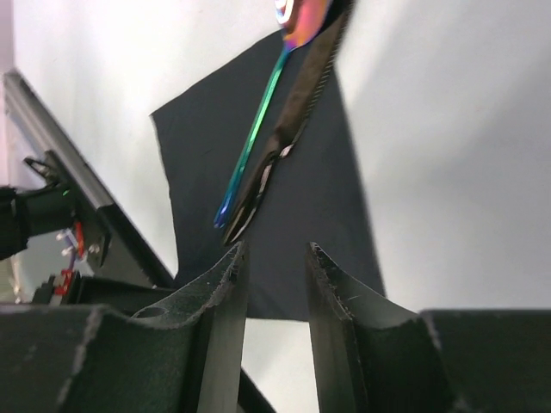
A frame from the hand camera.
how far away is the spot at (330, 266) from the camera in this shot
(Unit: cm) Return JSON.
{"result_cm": 11.1}
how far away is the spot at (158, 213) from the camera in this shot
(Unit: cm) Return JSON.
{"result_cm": 35.7}
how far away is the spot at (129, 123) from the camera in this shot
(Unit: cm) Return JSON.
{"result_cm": 36.2}
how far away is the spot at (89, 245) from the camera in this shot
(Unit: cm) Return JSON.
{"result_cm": 47.9}
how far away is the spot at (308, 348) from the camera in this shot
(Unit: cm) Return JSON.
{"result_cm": 25.8}
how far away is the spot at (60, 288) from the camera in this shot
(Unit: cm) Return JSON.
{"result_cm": 23.6}
